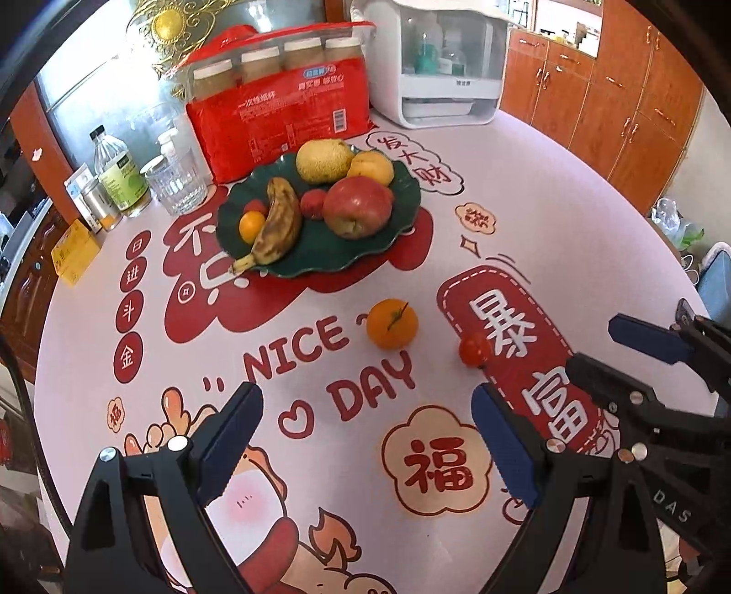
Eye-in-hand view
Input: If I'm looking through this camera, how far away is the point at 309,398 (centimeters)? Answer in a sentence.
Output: The z-distance from the camera to the point at 309,398 is 20.8 centimeters.
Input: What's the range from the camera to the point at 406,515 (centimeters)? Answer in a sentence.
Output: The range from the camera to the point at 406,515 is 15.9 centimeters.
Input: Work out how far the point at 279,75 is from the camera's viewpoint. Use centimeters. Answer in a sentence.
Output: In this image, the depth of the point at 279,75 is roughly 26.7 centimeters.
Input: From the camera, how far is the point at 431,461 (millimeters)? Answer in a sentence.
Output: Seen from the camera, the point at 431,461 lies at a depth of 179 millimeters.
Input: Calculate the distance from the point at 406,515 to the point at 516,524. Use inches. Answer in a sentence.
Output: distance from the point at 406,515 to the point at 516,524 is roughly 3.5 inches
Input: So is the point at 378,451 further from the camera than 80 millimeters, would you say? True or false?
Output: true
